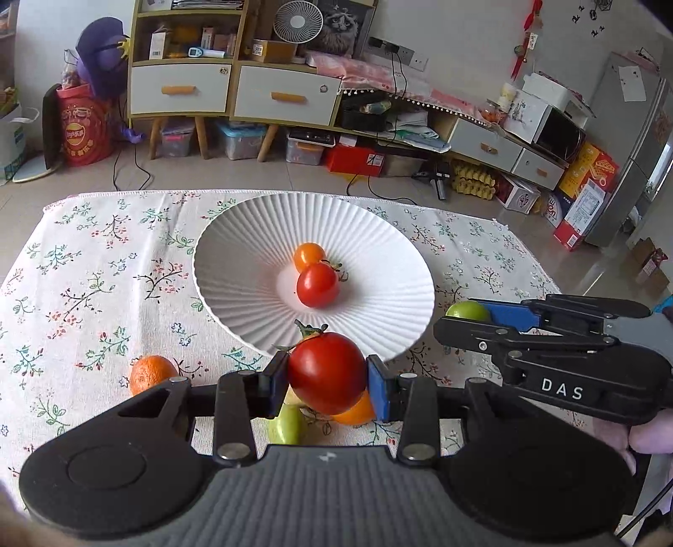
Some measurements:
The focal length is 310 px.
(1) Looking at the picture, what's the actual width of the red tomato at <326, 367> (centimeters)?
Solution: About 3 cm
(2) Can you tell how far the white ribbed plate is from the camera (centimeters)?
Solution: About 26 cm
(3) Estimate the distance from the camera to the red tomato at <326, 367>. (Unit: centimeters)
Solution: About 13 cm
